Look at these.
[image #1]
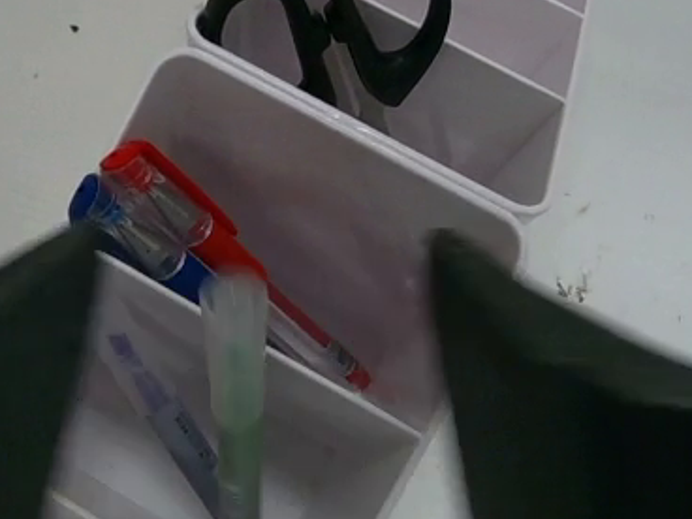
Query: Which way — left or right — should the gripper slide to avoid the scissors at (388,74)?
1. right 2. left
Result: 2.
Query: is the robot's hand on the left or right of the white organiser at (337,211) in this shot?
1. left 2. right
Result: 1.
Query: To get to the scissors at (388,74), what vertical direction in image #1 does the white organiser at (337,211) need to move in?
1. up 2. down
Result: 1.
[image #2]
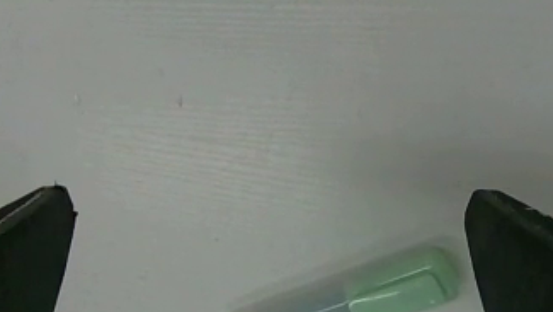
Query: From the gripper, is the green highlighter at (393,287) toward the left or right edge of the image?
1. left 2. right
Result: 2.
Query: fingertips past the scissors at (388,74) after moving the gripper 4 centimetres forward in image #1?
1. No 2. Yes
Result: 1.
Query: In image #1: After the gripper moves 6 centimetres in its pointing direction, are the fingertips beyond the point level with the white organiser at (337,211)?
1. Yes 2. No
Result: 1.
